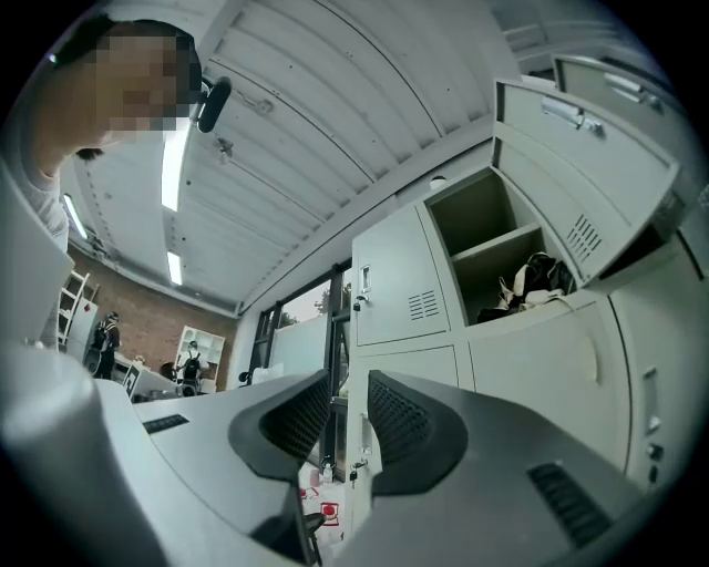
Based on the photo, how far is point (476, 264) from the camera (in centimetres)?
40.1

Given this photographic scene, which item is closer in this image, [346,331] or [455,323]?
[455,323]

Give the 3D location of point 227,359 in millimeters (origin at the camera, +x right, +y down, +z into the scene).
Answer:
(-3099, 1830, 3521)

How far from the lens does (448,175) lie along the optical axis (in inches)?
40.83

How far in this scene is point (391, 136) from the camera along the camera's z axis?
1075mm

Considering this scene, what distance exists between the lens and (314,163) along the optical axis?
4.242ft

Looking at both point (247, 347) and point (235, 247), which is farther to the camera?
point (247, 347)

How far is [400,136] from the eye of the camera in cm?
106.9

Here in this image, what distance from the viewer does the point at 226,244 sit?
7.105ft

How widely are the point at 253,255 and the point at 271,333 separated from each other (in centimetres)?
146.4

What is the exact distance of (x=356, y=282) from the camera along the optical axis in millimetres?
587

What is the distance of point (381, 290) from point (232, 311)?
4.791 m

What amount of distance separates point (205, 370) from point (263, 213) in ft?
12.872

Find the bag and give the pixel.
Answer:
(537, 282)

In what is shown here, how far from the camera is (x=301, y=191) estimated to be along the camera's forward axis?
1540mm

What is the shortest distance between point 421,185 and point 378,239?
103.6cm

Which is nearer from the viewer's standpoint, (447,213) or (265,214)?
(447,213)

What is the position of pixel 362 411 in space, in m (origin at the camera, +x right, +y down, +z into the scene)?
(0.034, 0.318, 0.372)
